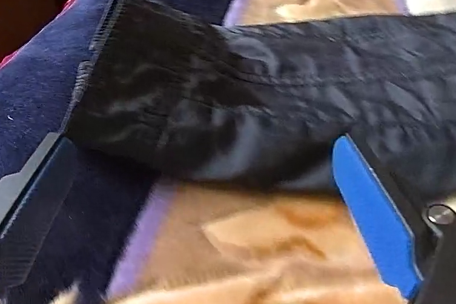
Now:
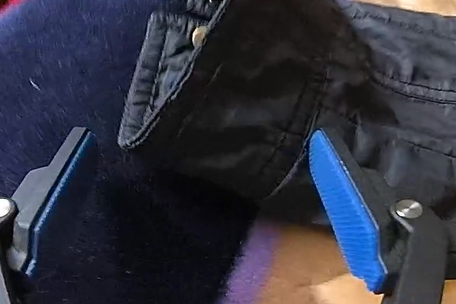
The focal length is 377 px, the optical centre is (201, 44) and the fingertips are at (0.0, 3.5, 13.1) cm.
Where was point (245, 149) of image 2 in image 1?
[127, 127]
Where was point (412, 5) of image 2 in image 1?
[294, 17]
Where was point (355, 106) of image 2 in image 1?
[211, 94]
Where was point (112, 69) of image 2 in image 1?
[57, 102]
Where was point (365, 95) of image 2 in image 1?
[220, 87]
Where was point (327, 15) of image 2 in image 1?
[188, 40]
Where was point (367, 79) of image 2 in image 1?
[223, 77]
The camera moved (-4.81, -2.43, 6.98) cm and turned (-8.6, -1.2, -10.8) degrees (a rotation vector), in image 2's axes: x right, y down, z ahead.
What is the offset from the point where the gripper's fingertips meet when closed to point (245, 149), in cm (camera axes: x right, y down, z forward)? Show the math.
In image 1: (127, 127)
Lens distortion: small
Corrected for the turn = (127, 127) rotated by (8.6, 1.2, 10.8) degrees = (128, 55)
Parallax in x = 128 - 245 = -117 px
Pixels from centre = 128 - 201 = -73 px
Depth = (focal length × move right - pixels from centre × move ahead) / parallax = (377 × (-4.81) - (-73) × 6.98) / (-117) = (-1813.37 - (-509.54)) / (-117) = -1303.83 / (-117) = 11.1 cm
Right of the camera = (x - centre x) × depth / focal length = (245 - 201) × 11.1 / 377 = 1.3 cm
Down from the camera = (y - centre y) × depth / focal length = (149 - 44) × 11.1 / 377 = 3.1 cm
From the fingertips = (right, down, depth) - fingertips = (1.3, 3.1, 11.1) - (0.0, 3.5, 13.1) = (1.3, -0.4, -2.0) cm
Would closing now pinch that exact spot? yes
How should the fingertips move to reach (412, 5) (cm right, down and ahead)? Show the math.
In image 1: (294, 17)
Lens distortion: too large to triangulate
Estimated depth ≈ 20.5 cm
Right of the camera ≈ 13.0 cm
Down from the camera ≈ -2.4 cm
From the fingertips = (right, down, depth) - fingertips = (13.0, -2.4, 20.5) - (0.0, 3.5, 13.1) = (13.0, -5.9, 7.4) cm
Would closing now pinch that exact spot? no
